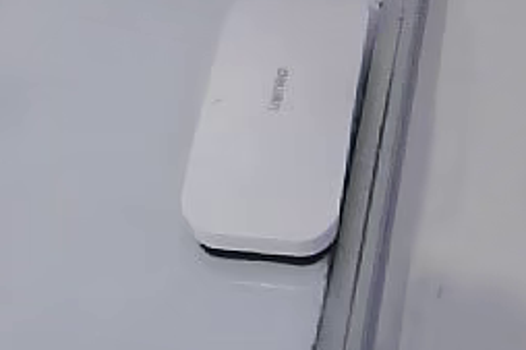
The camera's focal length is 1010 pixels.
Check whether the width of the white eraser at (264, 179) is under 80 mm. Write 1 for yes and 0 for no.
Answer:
1
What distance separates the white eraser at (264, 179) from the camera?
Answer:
About 0.405 m.
